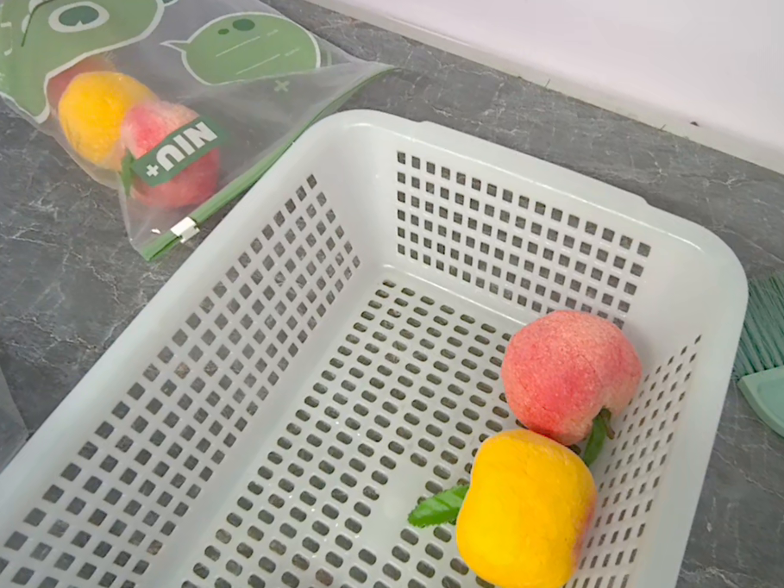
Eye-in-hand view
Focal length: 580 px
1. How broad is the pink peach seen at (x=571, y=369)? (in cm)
7.2
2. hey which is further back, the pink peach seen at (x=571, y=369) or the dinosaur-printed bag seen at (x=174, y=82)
dinosaur-printed bag
